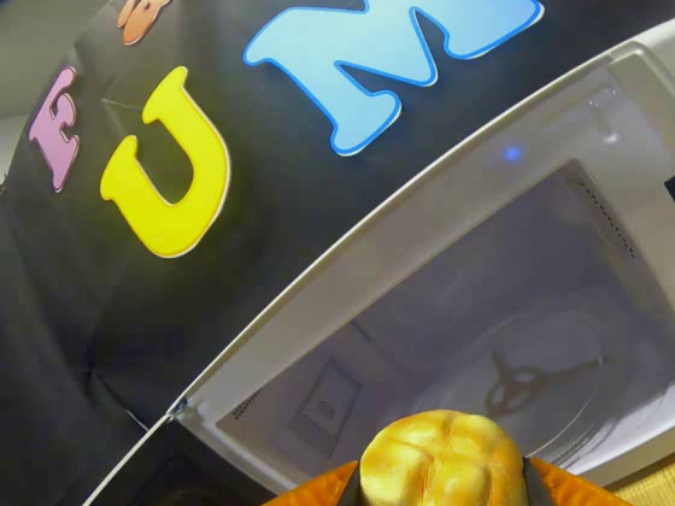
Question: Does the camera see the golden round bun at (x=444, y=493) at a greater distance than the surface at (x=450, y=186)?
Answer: Nope.

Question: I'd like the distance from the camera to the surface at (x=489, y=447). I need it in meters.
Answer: 0.109 m.

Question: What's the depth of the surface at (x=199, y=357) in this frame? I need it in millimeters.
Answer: 673 mm.

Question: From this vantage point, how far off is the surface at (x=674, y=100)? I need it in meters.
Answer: 0.085 m.

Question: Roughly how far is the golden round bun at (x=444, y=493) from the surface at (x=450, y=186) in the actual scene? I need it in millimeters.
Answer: 116 mm.

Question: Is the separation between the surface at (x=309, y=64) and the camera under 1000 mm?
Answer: Yep.

